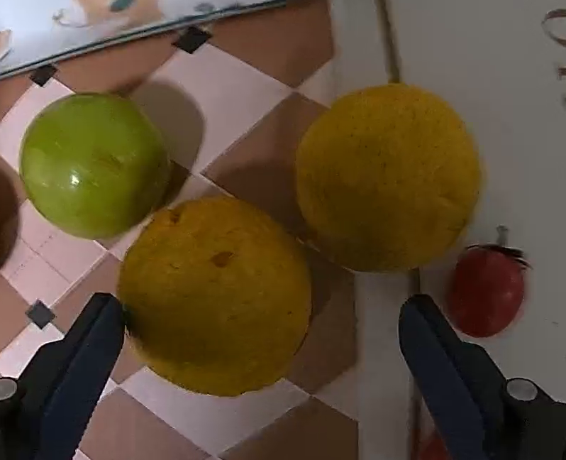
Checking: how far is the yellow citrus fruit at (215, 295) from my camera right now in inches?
4.3 inches or so.
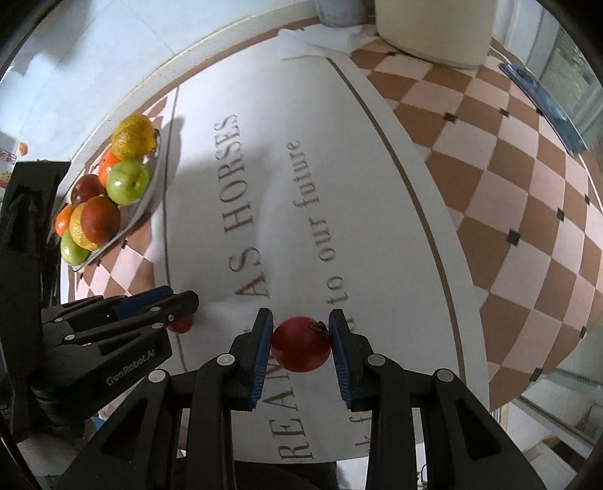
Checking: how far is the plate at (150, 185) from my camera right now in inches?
7.9 inches or so.
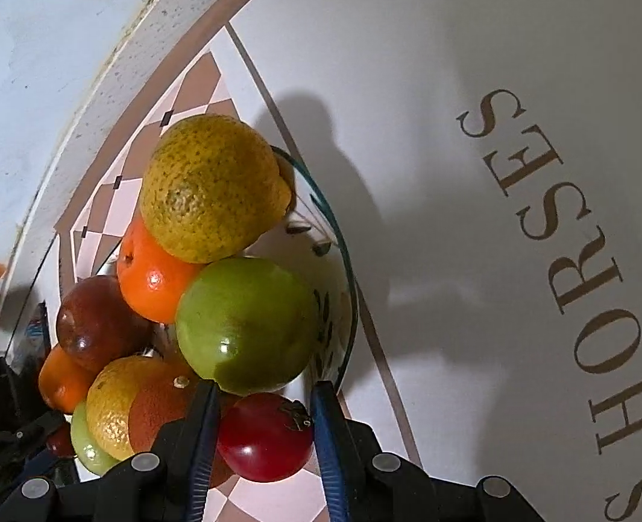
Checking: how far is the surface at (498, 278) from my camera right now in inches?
5.0 inches or so.
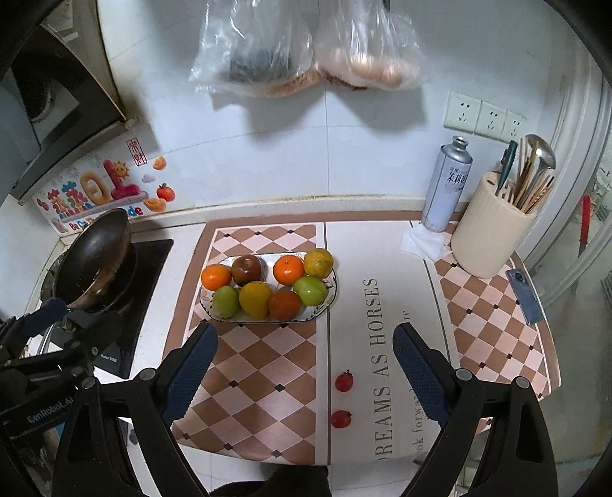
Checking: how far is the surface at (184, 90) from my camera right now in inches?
13.4 inches or so.
